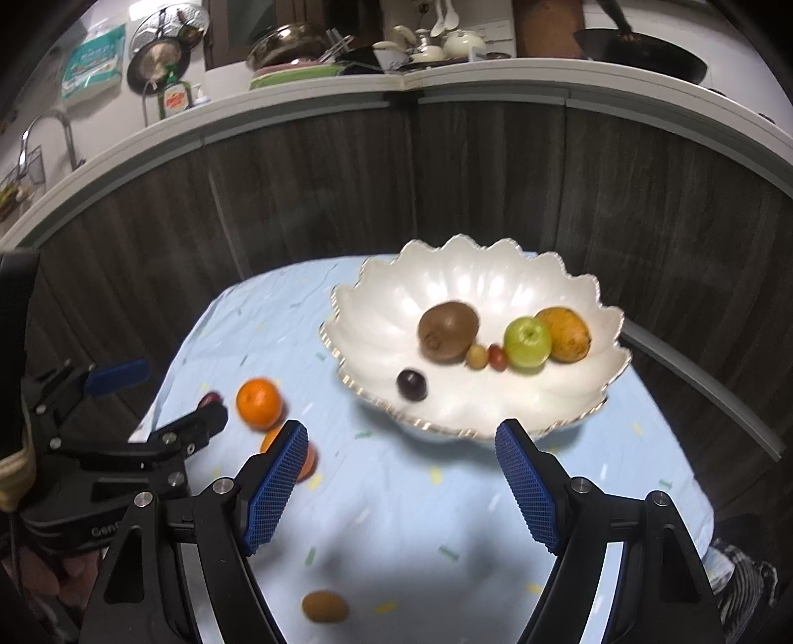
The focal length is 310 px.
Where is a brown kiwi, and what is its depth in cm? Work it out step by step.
Location: (449, 331)
Edge pixels: (448, 301), (448, 362)
Size in pixels = 362 - 301 = 61 px
True size ≈ 5.7 cm
Distance from the camera = focal length * true size / size in pixels = 310 * 5.7 / 61 = 29.0 cm
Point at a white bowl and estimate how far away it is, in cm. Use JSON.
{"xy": [377, 317], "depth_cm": 33.8}
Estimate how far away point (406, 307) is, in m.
0.365
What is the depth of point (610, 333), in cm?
24.0
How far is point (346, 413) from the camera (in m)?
0.274
